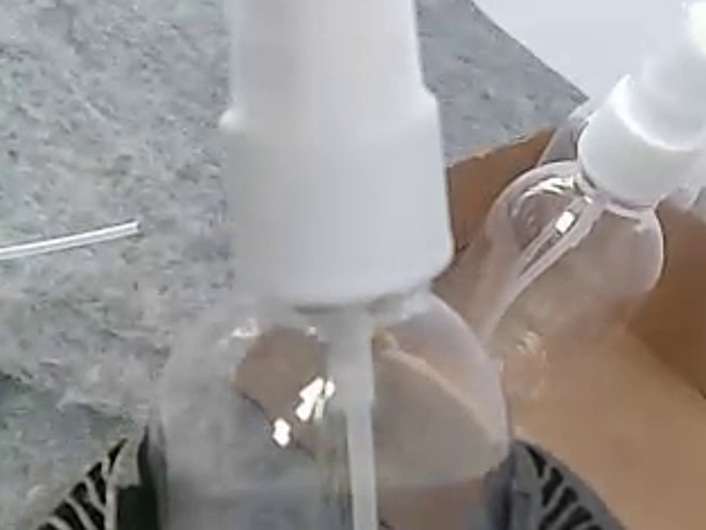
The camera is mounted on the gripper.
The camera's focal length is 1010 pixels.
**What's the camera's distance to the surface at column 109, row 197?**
approx. 32.0cm

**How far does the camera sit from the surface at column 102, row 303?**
approx. 28.7cm

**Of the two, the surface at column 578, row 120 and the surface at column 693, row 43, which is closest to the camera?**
the surface at column 693, row 43

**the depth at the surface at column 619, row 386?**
approx. 34.9cm

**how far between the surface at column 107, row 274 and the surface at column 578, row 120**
approx. 14.2cm

